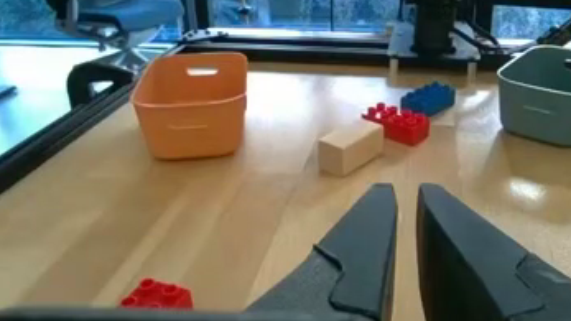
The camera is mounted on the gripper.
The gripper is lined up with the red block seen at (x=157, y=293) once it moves 0.128 meters left and 0.148 meters down.
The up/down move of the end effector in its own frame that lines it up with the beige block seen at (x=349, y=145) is 0.132 meters down.
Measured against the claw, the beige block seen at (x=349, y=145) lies left.
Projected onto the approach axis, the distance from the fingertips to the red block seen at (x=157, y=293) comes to 0.158 meters.
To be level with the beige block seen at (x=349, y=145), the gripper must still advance 0.341 meters.
